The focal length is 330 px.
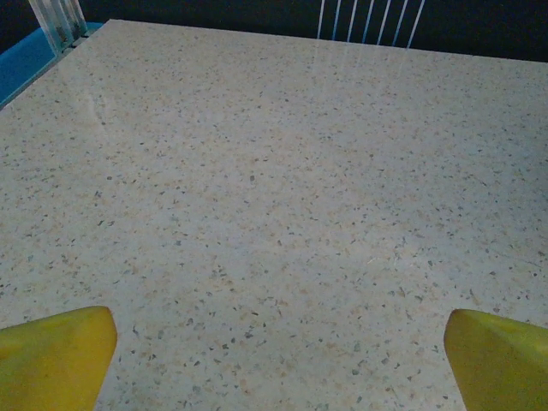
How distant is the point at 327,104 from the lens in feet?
0.99

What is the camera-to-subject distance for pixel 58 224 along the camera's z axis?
0.664ft

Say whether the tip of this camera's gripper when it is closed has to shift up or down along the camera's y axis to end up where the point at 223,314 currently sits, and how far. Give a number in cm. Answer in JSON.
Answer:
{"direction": "down", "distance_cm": 2.2}

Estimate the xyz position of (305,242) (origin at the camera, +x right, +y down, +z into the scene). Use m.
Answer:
(0.019, 0.023, 0.201)

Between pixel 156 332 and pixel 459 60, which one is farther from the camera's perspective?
pixel 459 60

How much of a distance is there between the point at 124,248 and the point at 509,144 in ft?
1.00

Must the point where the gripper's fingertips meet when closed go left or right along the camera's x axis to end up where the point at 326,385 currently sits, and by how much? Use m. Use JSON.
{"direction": "right", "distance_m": 0.023}

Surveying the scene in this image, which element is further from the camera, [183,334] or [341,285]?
[341,285]

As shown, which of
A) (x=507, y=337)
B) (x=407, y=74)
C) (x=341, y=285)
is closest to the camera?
(x=507, y=337)

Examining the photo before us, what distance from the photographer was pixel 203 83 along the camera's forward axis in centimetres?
31.8

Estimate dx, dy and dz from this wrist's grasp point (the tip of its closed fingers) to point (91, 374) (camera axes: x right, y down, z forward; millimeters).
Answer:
(-48, 9, -9)

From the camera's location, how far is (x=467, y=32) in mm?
390

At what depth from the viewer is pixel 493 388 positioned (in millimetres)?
74

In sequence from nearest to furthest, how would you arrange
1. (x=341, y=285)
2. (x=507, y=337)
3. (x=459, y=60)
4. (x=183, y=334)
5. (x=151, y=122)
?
1. (x=507, y=337)
2. (x=183, y=334)
3. (x=341, y=285)
4. (x=151, y=122)
5. (x=459, y=60)

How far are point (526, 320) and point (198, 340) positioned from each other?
0.17 meters

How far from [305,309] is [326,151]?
0.429ft

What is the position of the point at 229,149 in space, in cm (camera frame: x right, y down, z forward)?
(-3.4, -4.3, 25.6)

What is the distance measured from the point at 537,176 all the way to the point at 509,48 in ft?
0.79

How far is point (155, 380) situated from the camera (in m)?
0.15

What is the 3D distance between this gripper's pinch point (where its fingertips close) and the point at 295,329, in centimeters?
8.0

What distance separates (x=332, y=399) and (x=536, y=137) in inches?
11.11

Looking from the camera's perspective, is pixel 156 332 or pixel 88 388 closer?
pixel 88 388

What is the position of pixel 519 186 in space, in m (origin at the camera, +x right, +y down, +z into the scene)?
(0.181, -0.014, 0.243)

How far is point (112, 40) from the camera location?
0.37 meters

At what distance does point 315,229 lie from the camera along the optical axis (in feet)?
0.68

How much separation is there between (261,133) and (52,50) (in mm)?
325

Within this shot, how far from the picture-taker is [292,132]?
27.3cm
